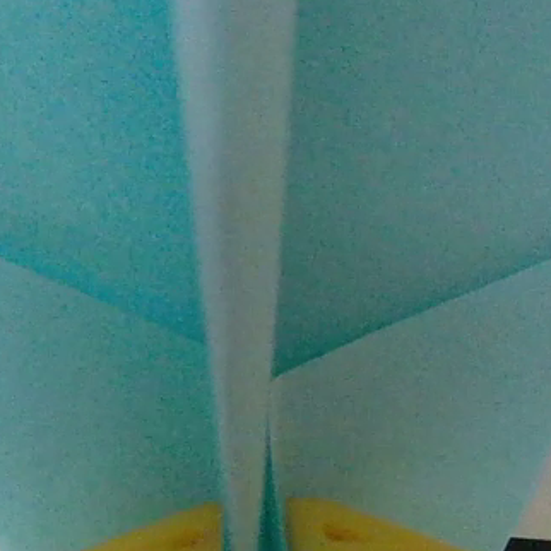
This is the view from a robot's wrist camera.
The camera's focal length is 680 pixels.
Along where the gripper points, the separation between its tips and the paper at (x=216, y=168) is 3.1 cm.
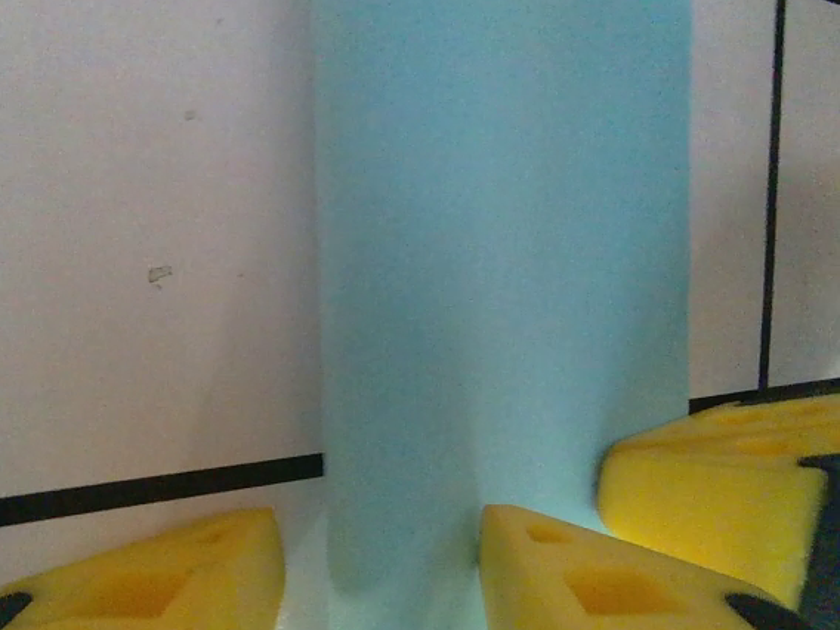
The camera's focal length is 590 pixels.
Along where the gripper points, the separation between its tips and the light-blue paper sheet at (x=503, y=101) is 4.4 cm.
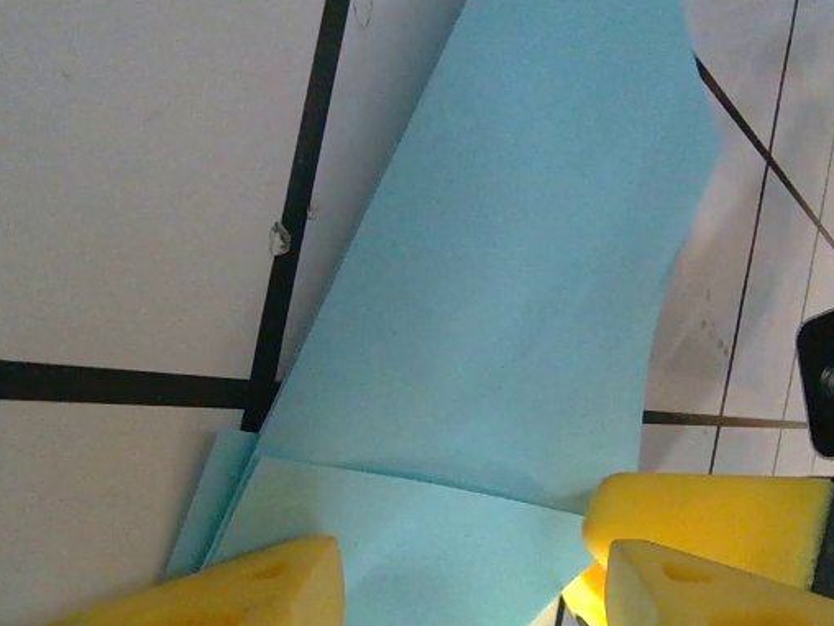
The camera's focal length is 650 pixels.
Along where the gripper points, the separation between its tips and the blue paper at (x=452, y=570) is 1.8 cm.
